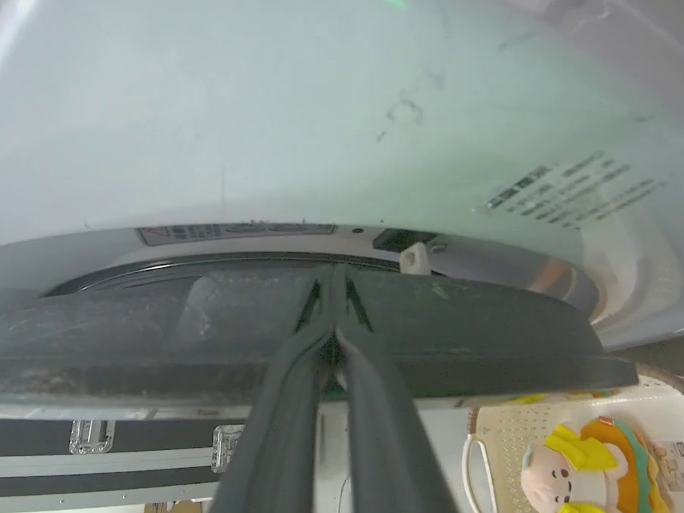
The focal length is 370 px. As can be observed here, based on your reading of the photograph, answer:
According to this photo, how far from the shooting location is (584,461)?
0.434m

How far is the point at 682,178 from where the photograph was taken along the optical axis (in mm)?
100

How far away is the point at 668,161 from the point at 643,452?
52.7cm

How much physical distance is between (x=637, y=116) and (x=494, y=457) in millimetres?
571

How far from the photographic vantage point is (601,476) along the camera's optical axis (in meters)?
0.425

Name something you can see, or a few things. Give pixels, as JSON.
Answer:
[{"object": "black flight case", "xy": [35, 469]}, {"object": "door", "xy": [147, 340]}]

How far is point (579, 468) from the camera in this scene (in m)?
0.430

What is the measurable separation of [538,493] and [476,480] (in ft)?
0.345

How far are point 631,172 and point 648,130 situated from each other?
0.016 m

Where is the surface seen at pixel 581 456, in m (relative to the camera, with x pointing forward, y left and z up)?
(0.438, -0.283, -0.237)

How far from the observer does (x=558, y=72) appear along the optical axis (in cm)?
6.7

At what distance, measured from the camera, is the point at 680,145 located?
0.289ft

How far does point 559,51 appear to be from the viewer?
0.208 ft

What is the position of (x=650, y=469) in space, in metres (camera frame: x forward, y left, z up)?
(0.441, -0.372, -0.256)

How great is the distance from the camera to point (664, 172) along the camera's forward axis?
98 mm
